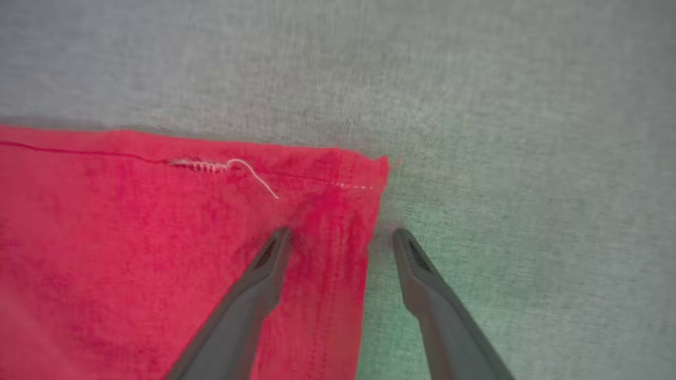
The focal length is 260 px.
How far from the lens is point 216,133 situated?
105 mm

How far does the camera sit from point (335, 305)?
10.7 centimetres

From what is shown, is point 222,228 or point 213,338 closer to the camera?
point 213,338

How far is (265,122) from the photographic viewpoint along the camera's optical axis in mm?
105

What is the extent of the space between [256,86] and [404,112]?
2.38 inches

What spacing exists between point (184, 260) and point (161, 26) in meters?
0.099

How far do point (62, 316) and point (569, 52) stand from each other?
0.247 meters

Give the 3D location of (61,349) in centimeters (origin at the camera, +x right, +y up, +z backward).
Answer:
(-12.5, -6.3, -11.0)

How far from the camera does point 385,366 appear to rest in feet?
0.353

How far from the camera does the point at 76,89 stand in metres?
0.107

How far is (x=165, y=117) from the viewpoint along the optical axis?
0.347ft

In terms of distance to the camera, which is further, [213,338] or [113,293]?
[113,293]

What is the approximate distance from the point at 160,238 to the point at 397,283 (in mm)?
100

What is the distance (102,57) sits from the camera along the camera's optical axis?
0.107 meters

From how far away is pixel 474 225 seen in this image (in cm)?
10.5

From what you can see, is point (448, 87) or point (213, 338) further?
point (448, 87)

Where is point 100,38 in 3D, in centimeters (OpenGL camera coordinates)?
(-10.3, 7.5, -10.7)

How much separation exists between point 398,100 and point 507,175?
2.12 inches

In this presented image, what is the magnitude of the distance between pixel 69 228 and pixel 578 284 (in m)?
0.217

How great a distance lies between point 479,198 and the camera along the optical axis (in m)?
0.105

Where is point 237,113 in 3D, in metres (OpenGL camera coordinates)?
(-0.041, 0.039, -0.105)
